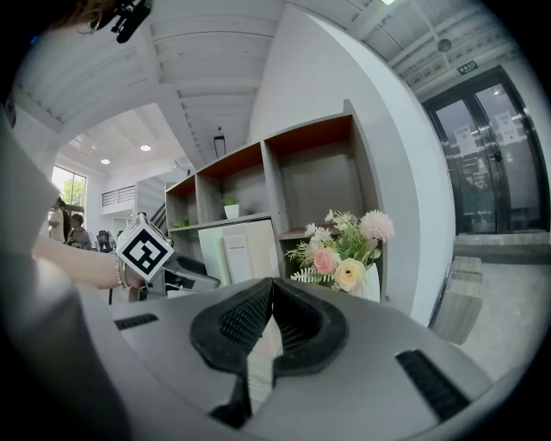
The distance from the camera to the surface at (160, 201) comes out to 320.3 centimetres.
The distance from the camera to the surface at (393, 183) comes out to 28.8 centimetres.
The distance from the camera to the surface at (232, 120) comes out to 196.3 centimetres.
